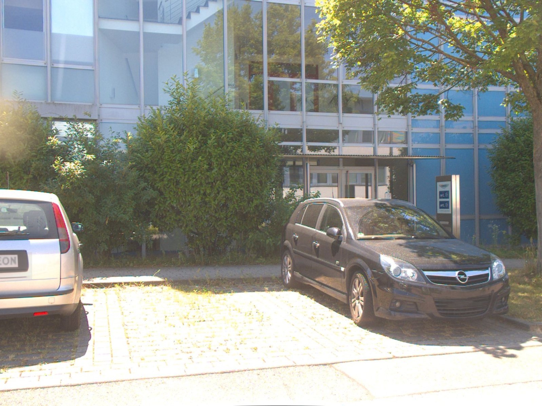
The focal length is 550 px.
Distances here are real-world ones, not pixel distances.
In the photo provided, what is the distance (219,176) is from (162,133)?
4.94 ft

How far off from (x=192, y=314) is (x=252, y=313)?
79cm

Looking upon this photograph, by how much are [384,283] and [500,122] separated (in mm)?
14217

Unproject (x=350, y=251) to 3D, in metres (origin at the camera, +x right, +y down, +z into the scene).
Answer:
(1.01, 0.59, 6.94)

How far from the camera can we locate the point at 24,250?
17.2ft

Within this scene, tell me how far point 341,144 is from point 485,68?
8580 mm

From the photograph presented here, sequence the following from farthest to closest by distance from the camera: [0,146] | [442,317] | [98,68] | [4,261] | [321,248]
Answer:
[98,68], [0,146], [321,248], [442,317], [4,261]

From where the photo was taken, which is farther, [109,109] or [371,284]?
[109,109]

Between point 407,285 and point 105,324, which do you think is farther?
point 105,324

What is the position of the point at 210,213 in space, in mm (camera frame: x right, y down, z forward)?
(-1293, 209, 11781)

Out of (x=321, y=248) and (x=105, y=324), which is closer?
(x=105, y=324)

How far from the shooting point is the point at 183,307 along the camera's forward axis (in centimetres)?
756

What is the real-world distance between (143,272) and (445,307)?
6170 millimetres

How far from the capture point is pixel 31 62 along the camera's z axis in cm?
1441

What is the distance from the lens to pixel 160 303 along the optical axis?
7834mm

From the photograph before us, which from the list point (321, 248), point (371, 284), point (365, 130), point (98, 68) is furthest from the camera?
point (365, 130)

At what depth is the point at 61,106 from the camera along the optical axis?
47.4 ft

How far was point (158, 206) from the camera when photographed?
11.5m

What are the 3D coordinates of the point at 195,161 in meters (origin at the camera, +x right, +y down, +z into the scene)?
(-1.57, -0.82, 11.43)

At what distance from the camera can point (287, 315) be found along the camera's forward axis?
7056mm

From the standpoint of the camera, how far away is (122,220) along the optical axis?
1072 centimetres

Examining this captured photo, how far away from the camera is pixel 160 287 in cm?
931

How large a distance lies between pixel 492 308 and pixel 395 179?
12920 millimetres
